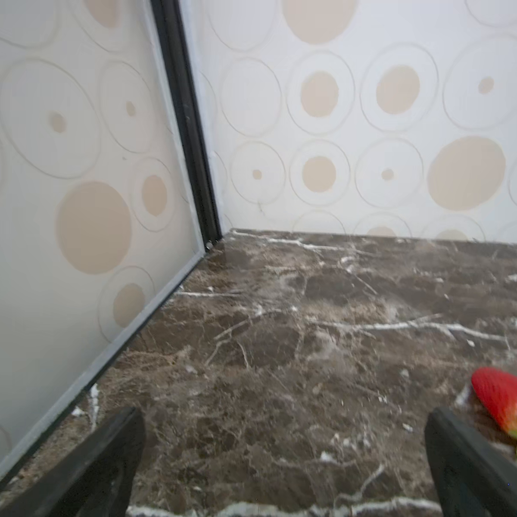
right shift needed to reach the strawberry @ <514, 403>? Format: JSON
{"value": true}
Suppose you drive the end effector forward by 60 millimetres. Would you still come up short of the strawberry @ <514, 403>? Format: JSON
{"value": true}
